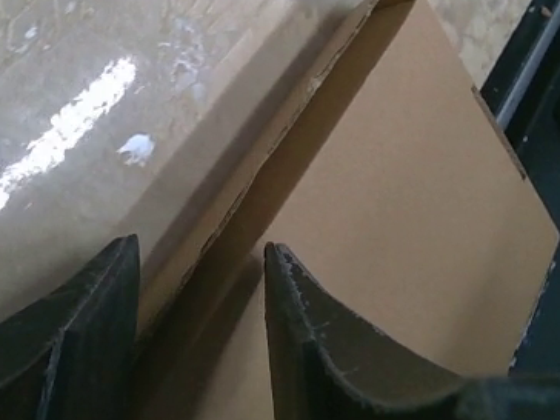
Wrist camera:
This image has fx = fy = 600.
Find the distance between the panel located at 394,213 and the camera. (Unit: inches)
=> about 7.6 inches
